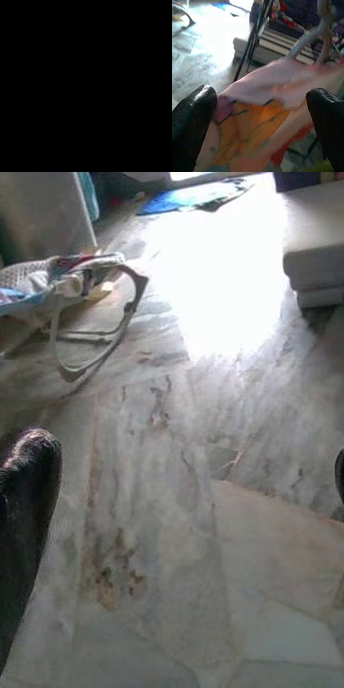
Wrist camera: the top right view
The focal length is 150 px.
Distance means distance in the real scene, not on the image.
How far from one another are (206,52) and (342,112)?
4.414 feet

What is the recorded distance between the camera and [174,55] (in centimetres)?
111.1

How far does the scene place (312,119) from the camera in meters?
0.099

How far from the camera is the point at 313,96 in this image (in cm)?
9.6

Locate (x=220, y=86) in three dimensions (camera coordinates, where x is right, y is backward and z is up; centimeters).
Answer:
(-27.2, -103.2, -0.7)

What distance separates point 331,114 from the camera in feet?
0.245

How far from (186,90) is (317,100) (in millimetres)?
963

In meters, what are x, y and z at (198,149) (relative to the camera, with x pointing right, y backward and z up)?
(-0.033, -0.077, -0.035)

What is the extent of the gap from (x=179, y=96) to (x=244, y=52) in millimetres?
516

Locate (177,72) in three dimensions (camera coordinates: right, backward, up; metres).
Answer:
(-0.576, -0.992, 0.096)

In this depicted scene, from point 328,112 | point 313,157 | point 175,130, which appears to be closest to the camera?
point 175,130

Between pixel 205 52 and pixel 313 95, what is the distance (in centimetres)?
131.2

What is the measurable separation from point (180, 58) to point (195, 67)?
0.489 ft

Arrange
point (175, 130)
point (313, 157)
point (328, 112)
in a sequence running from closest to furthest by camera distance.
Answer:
point (175, 130) → point (328, 112) → point (313, 157)

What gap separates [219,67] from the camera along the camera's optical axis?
1.190 meters

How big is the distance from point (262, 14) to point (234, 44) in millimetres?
702

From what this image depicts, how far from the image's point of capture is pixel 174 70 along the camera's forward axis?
0.994 metres

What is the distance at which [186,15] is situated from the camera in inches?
52.82

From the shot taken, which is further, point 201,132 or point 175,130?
point 201,132

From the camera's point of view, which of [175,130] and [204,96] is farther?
[204,96]

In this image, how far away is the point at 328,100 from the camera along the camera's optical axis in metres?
0.081

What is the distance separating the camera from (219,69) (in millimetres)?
1164

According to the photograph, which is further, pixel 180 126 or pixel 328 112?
pixel 328 112
